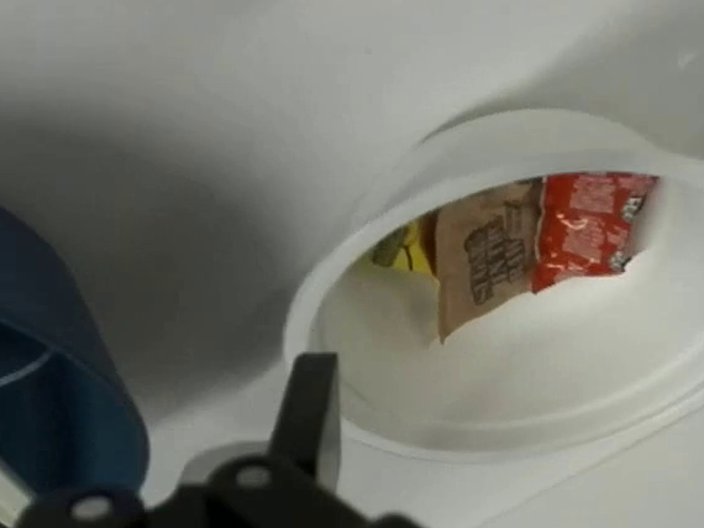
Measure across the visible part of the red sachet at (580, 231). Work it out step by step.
True size ~ 3.1 cm
Opposite edges: (540, 227), (633, 238)
Apparent size = sqrt((633 - 540)**2 + (238 - 227)**2) = 94 px
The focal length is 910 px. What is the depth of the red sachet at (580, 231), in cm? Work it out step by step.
Distance = focal length * true size / apparent size = 910 * 3.1 / 94 = 30.0 cm
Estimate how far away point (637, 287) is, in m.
0.331
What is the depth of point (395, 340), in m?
0.319
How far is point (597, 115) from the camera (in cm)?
28.5
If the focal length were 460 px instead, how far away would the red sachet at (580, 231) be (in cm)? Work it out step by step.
Distance = focal length * true size / apparent size = 460 * 3.1 / 94 = 15.2 cm
